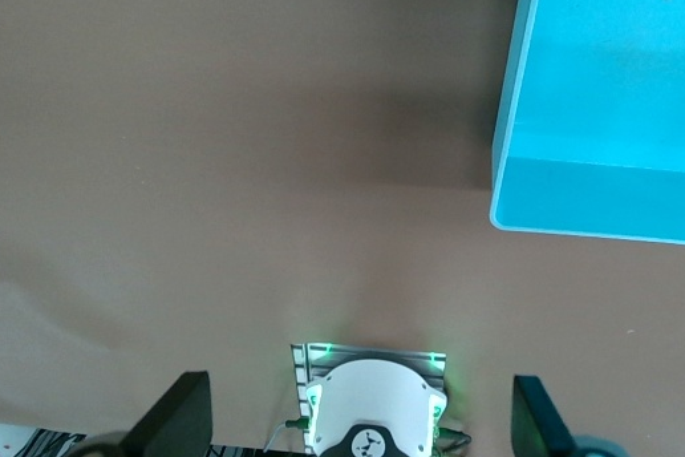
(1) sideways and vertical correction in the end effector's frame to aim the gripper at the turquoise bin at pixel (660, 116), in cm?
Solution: The alignment correction needed for the turquoise bin at pixel (660, 116) in the end effector's frame is 23.9 centimetres right and 10.0 centimetres up.
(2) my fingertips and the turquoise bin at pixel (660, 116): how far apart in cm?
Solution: Measured from the fingertips, the turquoise bin is 38.9 centimetres away.
